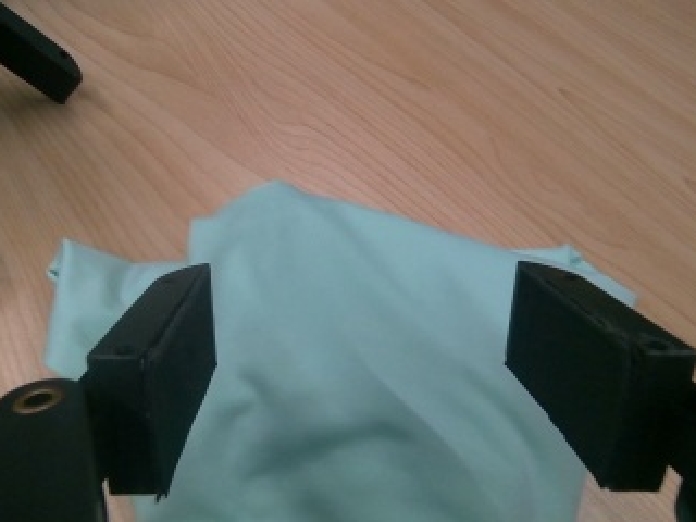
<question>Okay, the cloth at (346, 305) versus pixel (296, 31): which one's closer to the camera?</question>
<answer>cloth at (346, 305)</answer>
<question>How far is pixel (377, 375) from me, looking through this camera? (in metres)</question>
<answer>0.162</answer>
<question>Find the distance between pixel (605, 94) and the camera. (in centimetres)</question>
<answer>26.5</answer>
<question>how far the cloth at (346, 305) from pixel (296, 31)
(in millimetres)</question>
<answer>172</answer>
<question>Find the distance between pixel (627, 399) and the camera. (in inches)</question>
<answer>2.8</answer>
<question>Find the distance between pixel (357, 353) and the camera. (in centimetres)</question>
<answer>16.5</answer>
